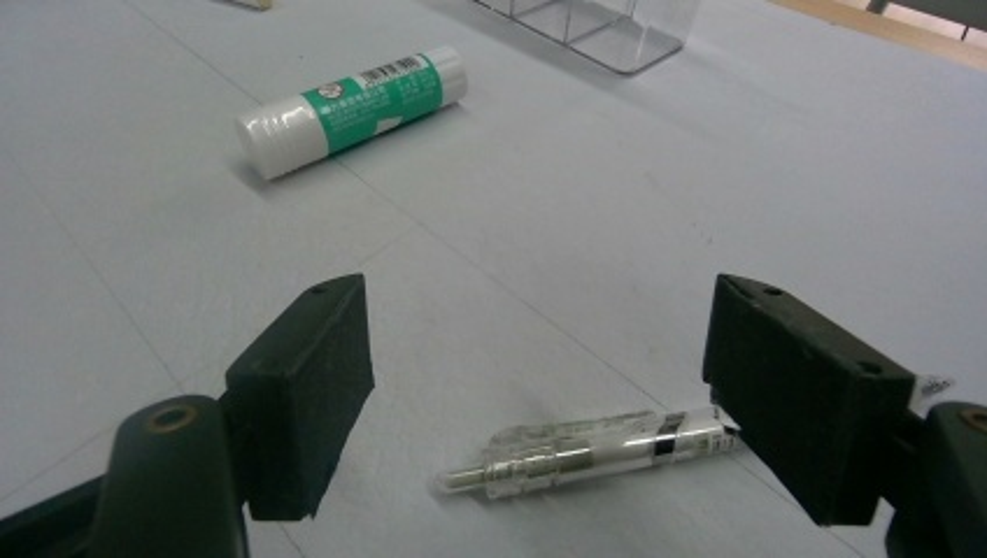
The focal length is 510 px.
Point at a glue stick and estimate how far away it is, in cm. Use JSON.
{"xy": [310, 124], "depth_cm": 19.0}
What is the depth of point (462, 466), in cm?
13.2
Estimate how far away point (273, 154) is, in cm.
18.7
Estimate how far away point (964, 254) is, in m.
0.19
